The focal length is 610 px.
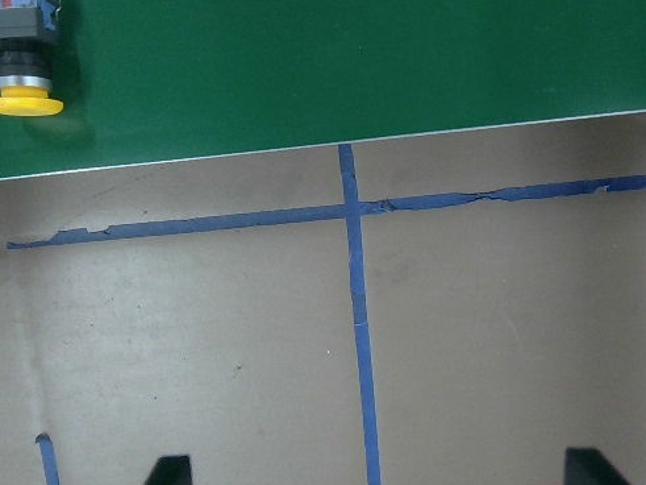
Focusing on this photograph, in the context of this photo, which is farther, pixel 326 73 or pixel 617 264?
pixel 617 264

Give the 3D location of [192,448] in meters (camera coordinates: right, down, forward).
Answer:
(-0.100, 0.158, 0.470)

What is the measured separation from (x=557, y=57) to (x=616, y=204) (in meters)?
0.14

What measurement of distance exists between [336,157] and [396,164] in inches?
1.70

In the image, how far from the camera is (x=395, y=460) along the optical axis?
471 millimetres

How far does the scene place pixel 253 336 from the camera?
45.5 cm

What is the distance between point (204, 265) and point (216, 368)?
0.08 metres

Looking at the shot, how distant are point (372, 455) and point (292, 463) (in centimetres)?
6.2

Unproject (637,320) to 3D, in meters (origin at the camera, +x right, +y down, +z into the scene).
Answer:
(0.233, 0.058, 0.451)

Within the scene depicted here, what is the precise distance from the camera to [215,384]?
18.18 inches

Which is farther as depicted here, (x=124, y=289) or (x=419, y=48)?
(x=124, y=289)

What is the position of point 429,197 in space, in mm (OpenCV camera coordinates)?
(76, -32, 437)

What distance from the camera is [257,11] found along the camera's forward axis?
350 millimetres

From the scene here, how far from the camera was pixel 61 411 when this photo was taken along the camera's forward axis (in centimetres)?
46.6

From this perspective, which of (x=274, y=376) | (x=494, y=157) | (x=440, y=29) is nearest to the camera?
(x=440, y=29)

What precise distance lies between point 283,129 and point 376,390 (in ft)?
0.71

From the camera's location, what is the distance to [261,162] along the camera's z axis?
0.43 meters

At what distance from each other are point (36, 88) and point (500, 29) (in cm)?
26.5

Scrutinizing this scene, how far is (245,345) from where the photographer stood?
45.7 centimetres

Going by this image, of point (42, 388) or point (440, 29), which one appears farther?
point (42, 388)

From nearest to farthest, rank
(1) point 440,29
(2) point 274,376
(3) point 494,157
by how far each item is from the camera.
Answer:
(1) point 440,29 < (3) point 494,157 < (2) point 274,376

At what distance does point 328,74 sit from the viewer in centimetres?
35.4

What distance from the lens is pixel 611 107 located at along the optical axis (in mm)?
354
